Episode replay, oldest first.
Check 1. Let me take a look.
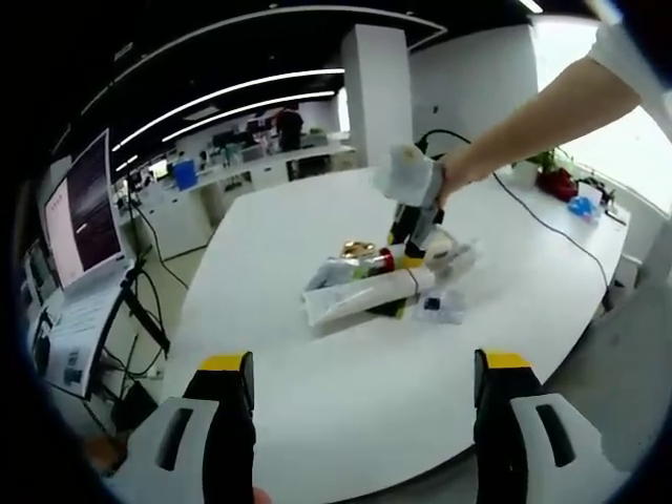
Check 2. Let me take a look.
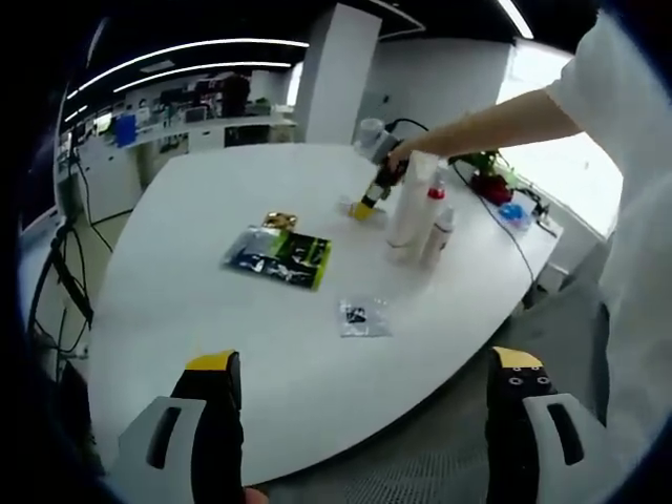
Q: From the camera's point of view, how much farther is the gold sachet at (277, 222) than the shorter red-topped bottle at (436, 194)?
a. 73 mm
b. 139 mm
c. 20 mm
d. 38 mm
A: a.
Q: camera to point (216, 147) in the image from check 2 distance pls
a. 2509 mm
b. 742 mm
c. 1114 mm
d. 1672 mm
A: d.
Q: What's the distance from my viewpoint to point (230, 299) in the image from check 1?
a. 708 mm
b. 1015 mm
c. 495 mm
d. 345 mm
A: d.
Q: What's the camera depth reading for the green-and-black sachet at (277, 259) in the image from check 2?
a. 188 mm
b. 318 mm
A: b.
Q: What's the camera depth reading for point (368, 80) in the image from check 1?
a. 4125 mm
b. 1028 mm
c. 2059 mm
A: c.
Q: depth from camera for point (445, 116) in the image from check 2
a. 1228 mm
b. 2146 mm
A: b.
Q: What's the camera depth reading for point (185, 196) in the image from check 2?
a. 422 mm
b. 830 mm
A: a.
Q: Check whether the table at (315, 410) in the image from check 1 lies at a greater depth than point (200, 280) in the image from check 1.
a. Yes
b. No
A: b.
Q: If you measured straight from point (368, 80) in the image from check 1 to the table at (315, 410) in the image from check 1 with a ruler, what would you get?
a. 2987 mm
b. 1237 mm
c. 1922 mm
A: a.
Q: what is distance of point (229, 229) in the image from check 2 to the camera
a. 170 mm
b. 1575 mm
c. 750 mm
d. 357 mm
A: d.
